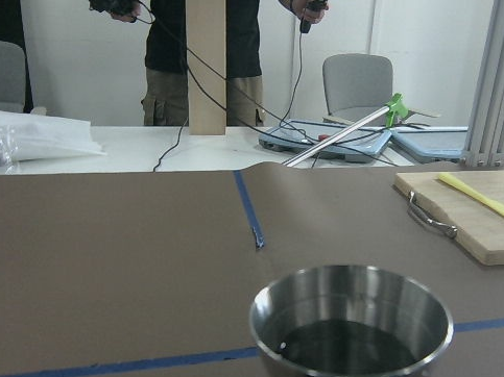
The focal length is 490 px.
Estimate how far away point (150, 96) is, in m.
1.542
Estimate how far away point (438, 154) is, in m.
1.118
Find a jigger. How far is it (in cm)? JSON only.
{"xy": [351, 337], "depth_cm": 20.9}
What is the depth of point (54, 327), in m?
0.359
